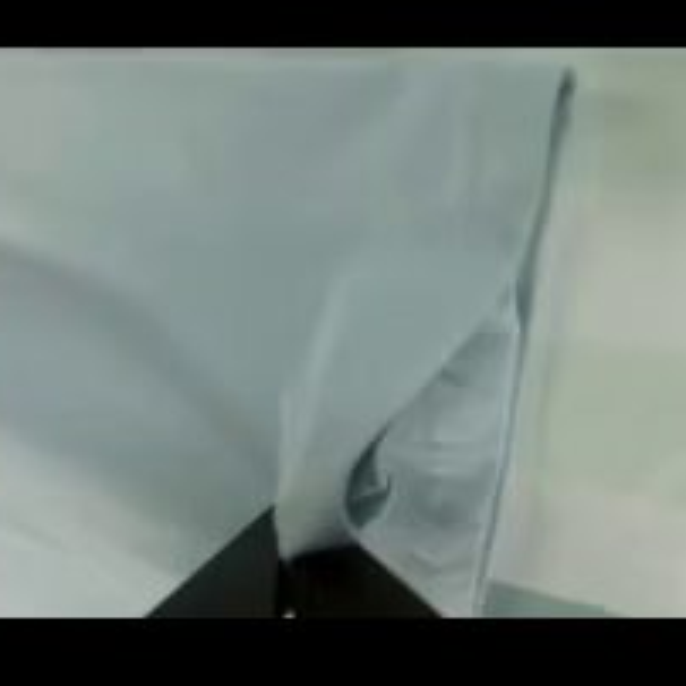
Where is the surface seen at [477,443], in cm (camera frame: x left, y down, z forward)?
(-4.0, 3.0, 23.4)

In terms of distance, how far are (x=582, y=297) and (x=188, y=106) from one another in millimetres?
124

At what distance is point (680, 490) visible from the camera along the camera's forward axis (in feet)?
0.707

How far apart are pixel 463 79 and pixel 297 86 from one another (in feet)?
0.150

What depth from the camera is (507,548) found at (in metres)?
0.247

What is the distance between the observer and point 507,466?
0.235 m

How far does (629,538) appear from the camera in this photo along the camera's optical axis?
0.743 ft

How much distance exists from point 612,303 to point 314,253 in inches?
3.33

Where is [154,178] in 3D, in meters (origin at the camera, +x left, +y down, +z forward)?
(0.059, -0.051, 0.240)

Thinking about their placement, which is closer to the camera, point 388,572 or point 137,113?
point 388,572

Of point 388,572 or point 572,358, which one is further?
point 572,358

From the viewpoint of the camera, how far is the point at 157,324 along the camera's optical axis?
9.92 inches

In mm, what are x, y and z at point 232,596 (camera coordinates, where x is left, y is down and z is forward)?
(19, 45, 135)

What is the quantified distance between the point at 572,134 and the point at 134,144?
12.8cm

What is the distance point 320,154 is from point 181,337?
75 mm

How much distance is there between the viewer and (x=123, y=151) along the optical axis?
0.790 feet

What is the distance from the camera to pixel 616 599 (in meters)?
0.237

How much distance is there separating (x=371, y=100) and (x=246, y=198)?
0.158ft

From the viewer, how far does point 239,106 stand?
22.6cm

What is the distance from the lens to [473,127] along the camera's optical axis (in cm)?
20.5
